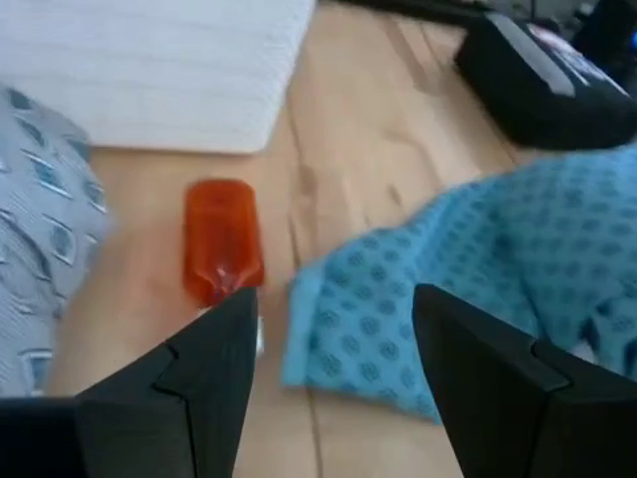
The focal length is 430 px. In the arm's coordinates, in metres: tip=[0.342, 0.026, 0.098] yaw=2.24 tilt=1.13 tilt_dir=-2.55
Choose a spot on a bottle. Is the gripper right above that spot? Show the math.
Bottle: pixel (224, 238)
Going straight down, the gripper lands at: (280, 457)
Offset right in the image ≈ -0.040 m
Offset up in the image ≈ 0.096 m
Image right, in the arm's axes = (cos(yaw), sin(yaw)) = (cos(2.24), sin(2.24)) = (-0.620, 0.784)
Image up, in the arm's axes = (-sin(yaw), cos(yaw)) = (-0.784, -0.620)
Move = offset right × image right + offset up × image up = -0.040 × (-0.620, 0.784) + 0.096 × (-0.784, -0.620) = (-0.050, -0.091) m
New position = tip + move = (0.342, 0.026) + (-0.050, -0.091) = (0.292, -0.065) m
Length of the move = √((-0.050)² + (-0.091)²) = 0.104 m
Lined up (within 0.02 m)? 0.104 ≥ 0.02, so no
